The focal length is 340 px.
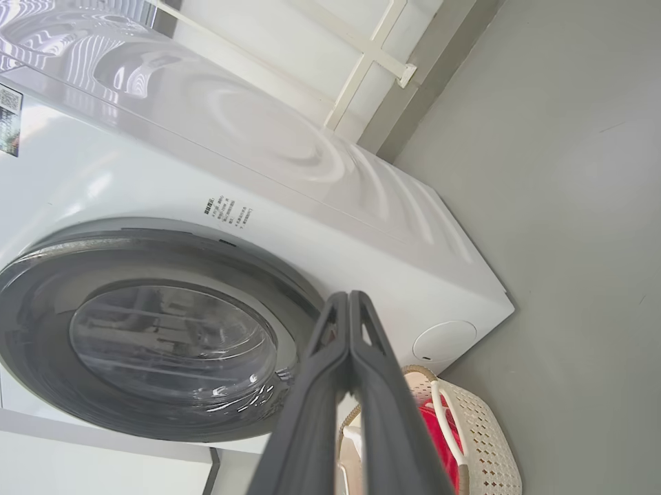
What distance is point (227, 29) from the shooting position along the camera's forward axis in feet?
3.555

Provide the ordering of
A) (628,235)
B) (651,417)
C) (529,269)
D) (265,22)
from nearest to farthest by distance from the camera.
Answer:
(651,417), (628,235), (529,269), (265,22)

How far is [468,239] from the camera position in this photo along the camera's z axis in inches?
26.36

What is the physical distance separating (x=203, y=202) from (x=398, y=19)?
109.4 centimetres

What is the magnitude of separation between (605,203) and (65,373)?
82.7 cm

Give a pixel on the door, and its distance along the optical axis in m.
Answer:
[36,289], 0.371 m

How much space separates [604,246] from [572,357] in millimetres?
162

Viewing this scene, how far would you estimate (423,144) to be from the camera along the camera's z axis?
41.72 inches

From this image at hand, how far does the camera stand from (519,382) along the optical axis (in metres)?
0.489

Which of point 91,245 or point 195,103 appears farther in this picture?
point 195,103

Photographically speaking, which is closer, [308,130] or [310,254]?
[310,254]

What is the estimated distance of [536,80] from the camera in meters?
0.710

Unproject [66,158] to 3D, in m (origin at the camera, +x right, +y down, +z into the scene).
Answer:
(-0.257, -0.087, 0.335)

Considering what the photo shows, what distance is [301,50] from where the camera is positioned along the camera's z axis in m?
1.129

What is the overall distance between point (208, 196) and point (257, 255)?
8.3 cm

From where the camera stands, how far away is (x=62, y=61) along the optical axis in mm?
377

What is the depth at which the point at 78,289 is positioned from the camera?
397 millimetres

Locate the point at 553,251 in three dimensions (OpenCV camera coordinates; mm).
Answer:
(354, 7, 526)
